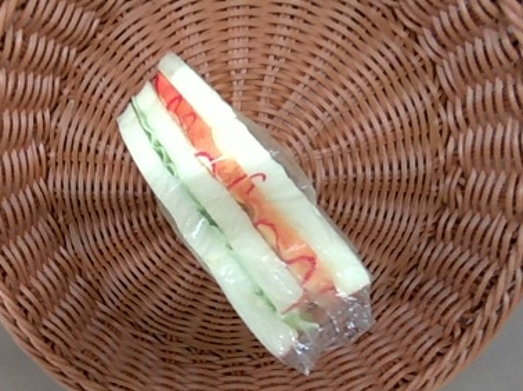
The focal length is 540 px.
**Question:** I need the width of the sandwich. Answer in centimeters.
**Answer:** 5.6

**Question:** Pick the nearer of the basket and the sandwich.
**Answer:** sandwich

